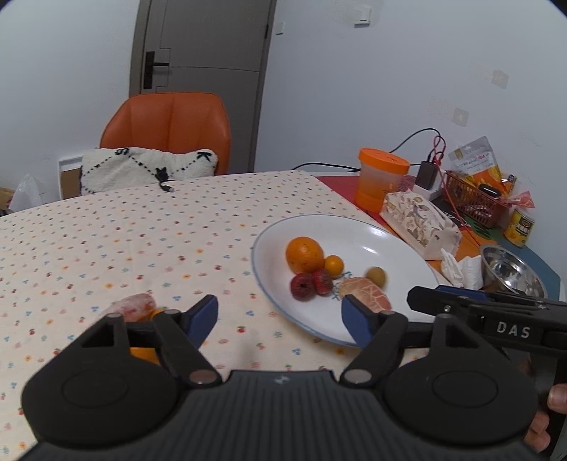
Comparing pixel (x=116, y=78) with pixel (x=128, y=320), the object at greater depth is pixel (x=116, y=78).
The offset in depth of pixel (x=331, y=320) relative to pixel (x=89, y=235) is -5.9 cm.
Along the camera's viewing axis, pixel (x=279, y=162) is 160.4 cm out.
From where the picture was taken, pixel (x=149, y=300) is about 19.8 cm away.
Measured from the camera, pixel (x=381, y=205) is 47.4 cm away.
